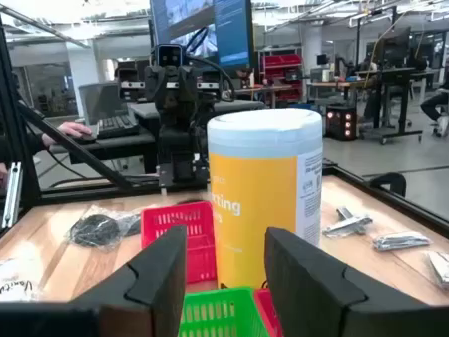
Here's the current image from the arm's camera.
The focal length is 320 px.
the green basket @ <224, 334> distance from fingertips (inches):
9.7
depth of the red basket @ <191, 214> (inches):
21.4
the red basket @ <191, 214> side relative to gripper (left/right):
left
